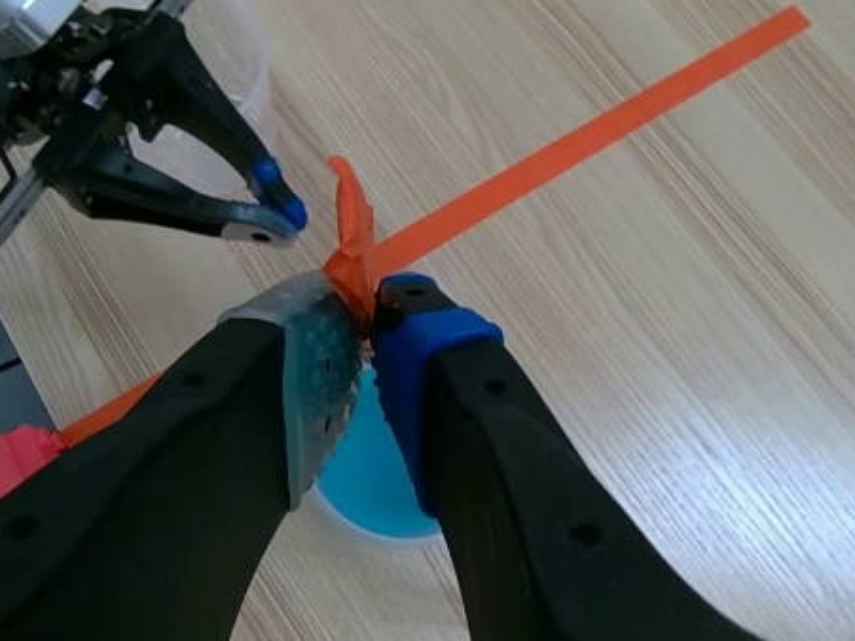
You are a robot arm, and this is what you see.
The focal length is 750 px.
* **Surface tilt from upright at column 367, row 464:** 88 degrees
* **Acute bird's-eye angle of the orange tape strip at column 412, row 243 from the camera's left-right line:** 34 degrees
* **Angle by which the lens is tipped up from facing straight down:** 17 degrees
